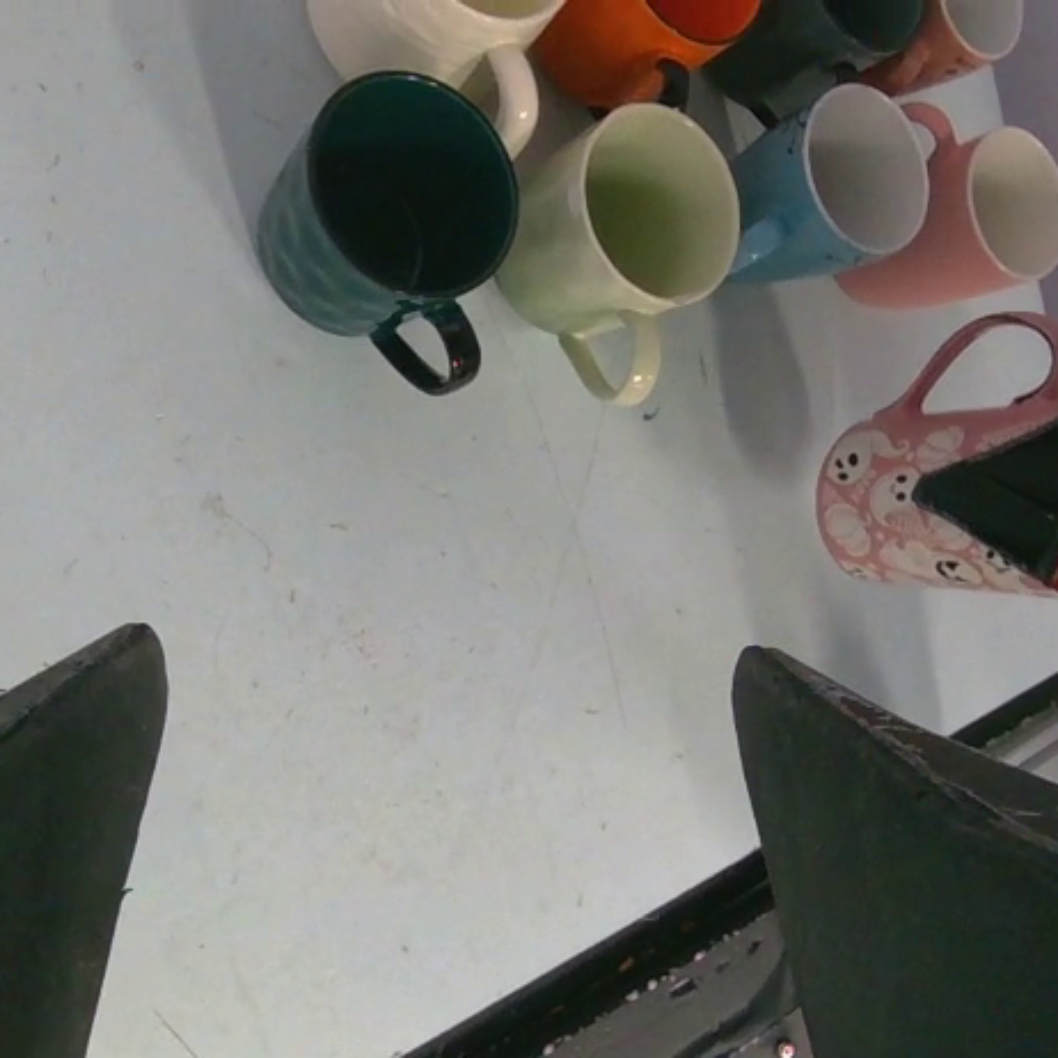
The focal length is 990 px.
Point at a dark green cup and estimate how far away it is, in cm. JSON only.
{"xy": [392, 204], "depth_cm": 45.8}
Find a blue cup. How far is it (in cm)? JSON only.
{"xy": [853, 182], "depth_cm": 47.8}
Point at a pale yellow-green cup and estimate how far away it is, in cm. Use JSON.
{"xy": [640, 223], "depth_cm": 48.1}
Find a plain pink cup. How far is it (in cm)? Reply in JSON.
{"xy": [983, 218], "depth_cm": 51.9}
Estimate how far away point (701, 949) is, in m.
0.530
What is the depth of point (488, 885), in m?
0.476
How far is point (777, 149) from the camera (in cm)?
46.2
